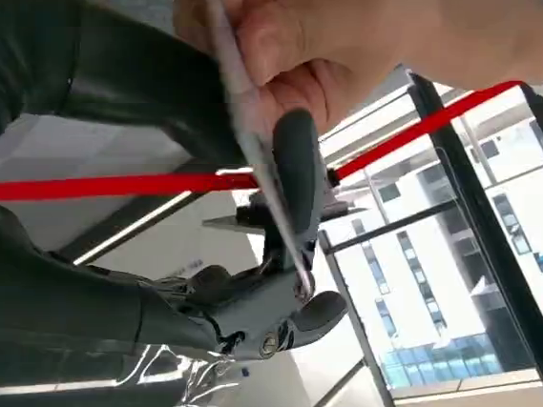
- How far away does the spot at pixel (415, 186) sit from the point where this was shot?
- Roughly 3578 mm.
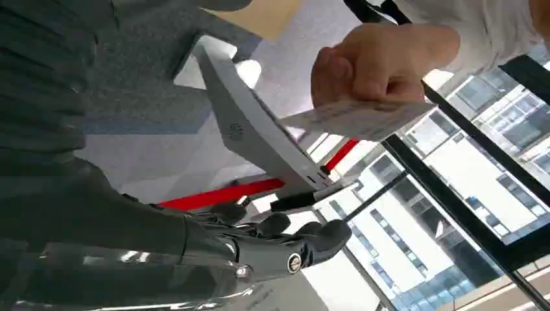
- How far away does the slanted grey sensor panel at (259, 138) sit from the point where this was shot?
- Roughly 1266 mm.
